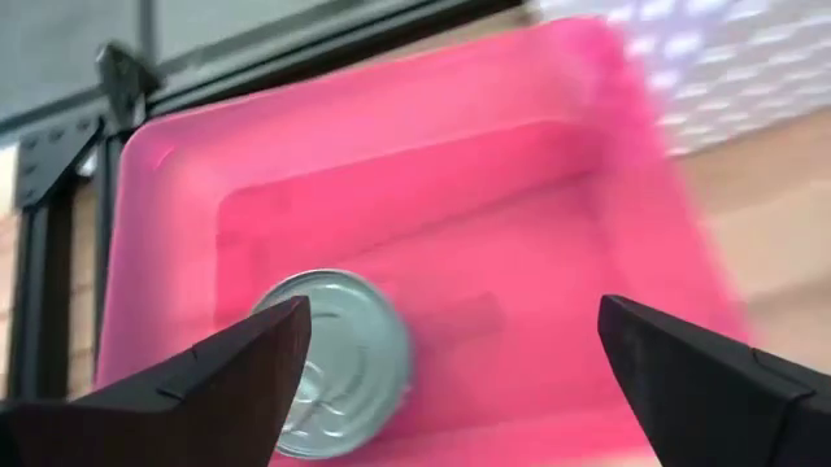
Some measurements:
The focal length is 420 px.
Input: Pushed sideways the short way to the frame's border, which border does the white basket located at (727,52) hit, right or left?
Output: right
Input: Does a rightward nudge carry the white basket located at (727,52) away from the centre or toward the centre of the image?
Output: away from the centre
